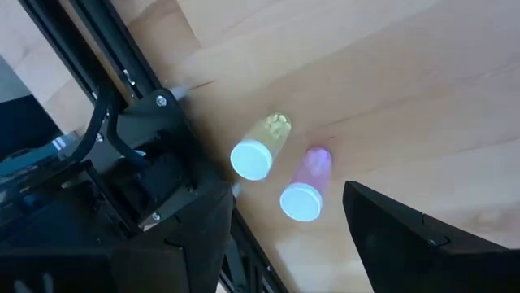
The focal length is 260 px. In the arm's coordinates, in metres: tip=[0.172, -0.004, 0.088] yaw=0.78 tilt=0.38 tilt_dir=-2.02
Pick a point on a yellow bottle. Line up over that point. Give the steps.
Yellow bottle: at (262, 146)
Spot straight below the gripper: (325, 113)
Offset right in the image ≈ -0.030 m
Offset up in the image ≈ -0.006 m
Image right, in the arm's axes = (cos(yaw), sin(yaw)) = (cos(0.78), sin(0.78)) = (0.711, 0.703)
Image up, in the arm's axes = (-sin(yaw), cos(yaw)) = (-0.703, 0.711)
Move = offset right · image right + offset up · image up = -0.030 · (0.711, 0.703) + (-0.006) · (-0.703, 0.711) = (-0.017, -0.025) m
New position = tip + move = (0.172, -0.004) + (-0.017, -0.025) = (0.155, -0.029) m
Distance to move = √((-0.017)² + (-0.025)²) = 0.030 m
Lined up before the move (within 0.02 m)? 0.030 ≥ 0.02, so no
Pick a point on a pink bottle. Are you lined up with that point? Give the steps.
Pink bottle: at (307, 186)
Spot straight below the gripper: (325, 113)
Offset right in the image ≈ 0.000 m
Offset up in the image ≈ -0.030 m
Image right, in the arm's axes = (cos(yaw), sin(yaw)) = (cos(0.78), sin(0.78)) = (0.711, 0.703)
Image up, in the arm's axes = (-sin(yaw), cos(yaw)) = (-0.703, 0.711)
Move = offset right · image right + offset up · image up = 0.000 · (0.711, 0.703) + (-0.030) · (-0.703, 0.711) = (0.021, -0.021) m
New position = tip + move = (0.172, -0.004) + (0.021, -0.021) = (0.193, -0.025) m
Distance to move = √(0.021² + (-0.021)²) = 0.030 m
Lined up (within 0.02 m)? 0.030 ≥ 0.02, so no
